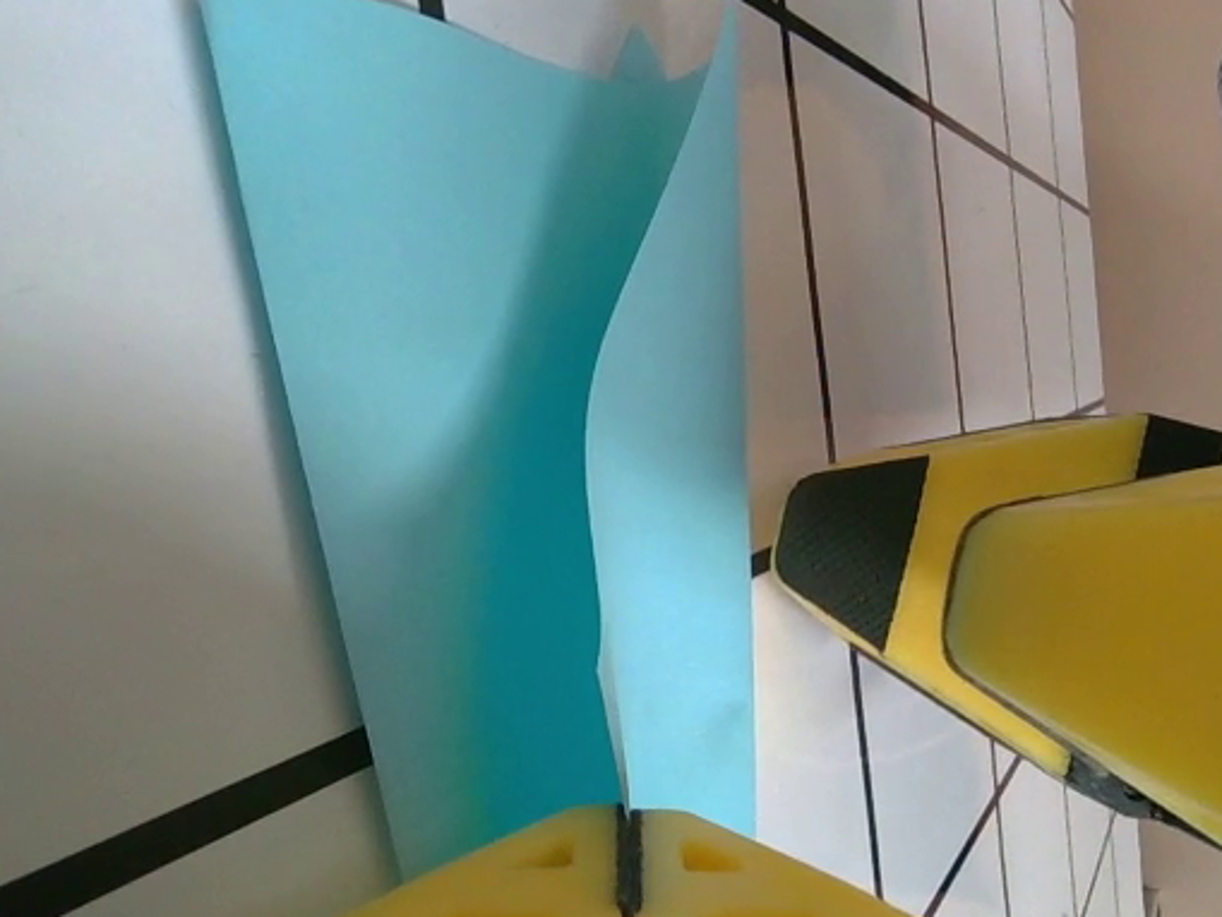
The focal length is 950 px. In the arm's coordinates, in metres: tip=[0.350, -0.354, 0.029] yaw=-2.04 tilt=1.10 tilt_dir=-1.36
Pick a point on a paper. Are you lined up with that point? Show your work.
Paper: pixel (493, 231)
Where the gripper would land if it went straight down: (487, 836)
Offset right in the picture ≈ -0.002 m
Offset up in the picture ≈ 0.068 m
Picture right, in the arm's axes = (cos(yaw), sin(yaw)) = (cos(-2.04), sin(-2.04)) = (-0.452, -0.892)
Picture up, in the arm's axes = (-sin(yaw), cos(yaw)) = (0.892, -0.452)
Move = offset right * picture right + offset up * picture up = -0.002 * (-0.452, -0.892) + 0.068 * (0.892, -0.452) = (0.062, -0.029) m
New position = tip + move = (0.350, -0.354) + (0.062, -0.029) = (0.412, -0.383) m
Length of the move = sqrt(0.062^2 + (-0.029)^2) = 0.068 m
Lined up (within 0.02 m)? 0.068 >= 0.02, so no
